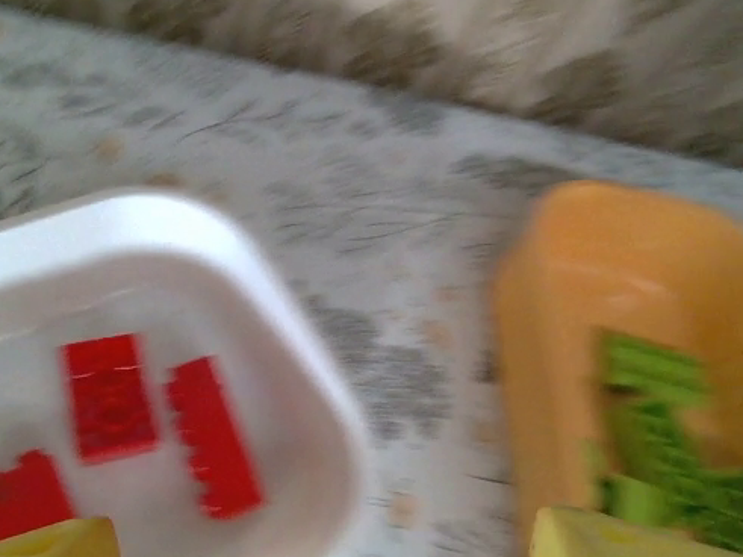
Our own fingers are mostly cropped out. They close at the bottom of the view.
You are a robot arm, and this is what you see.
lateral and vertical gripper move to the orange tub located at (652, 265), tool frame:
right by 0.20 m, down by 0.05 m
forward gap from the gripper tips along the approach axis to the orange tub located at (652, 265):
0.27 m
